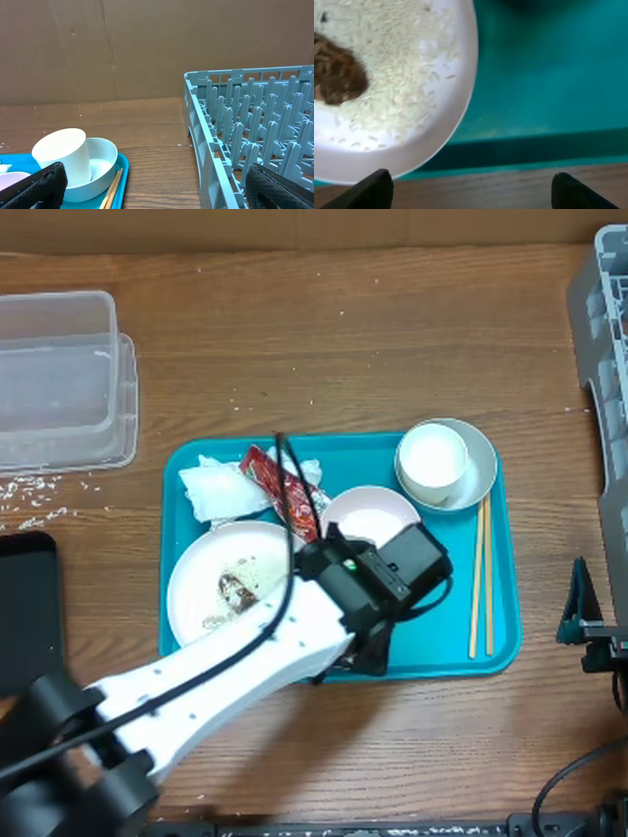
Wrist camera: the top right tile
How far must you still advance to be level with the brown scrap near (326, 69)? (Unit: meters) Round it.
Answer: 0.05 meters more.
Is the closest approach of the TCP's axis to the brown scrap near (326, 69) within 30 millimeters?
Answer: no
